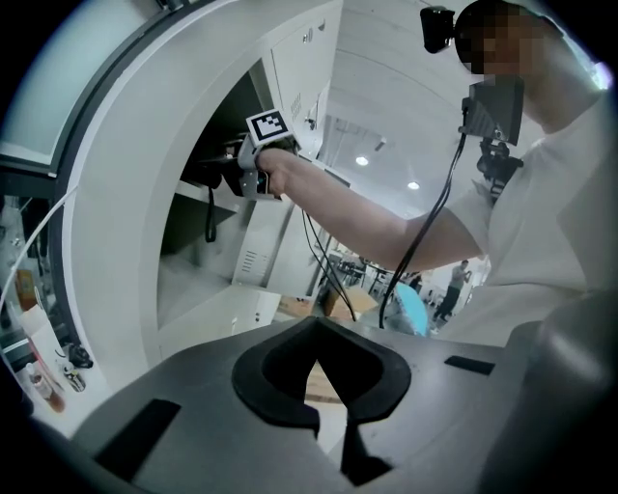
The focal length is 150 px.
Between point (244, 263) and point (197, 331), the one more in the foreground is point (197, 331).
Checking point (384, 148) against point (193, 228), the one with less depth is point (193, 228).
From the camera's viewpoint, the closer of point (399, 152) and point (377, 215) is point (377, 215).
Point (346, 139) lies at roughly 4321 mm from the camera.
